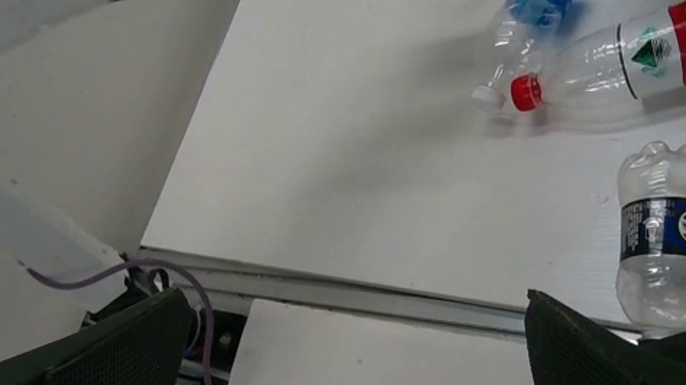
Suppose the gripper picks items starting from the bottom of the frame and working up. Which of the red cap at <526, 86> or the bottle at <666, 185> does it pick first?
the bottle

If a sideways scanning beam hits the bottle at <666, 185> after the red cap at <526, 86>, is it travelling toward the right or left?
right

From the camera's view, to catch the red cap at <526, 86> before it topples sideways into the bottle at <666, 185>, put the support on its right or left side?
right

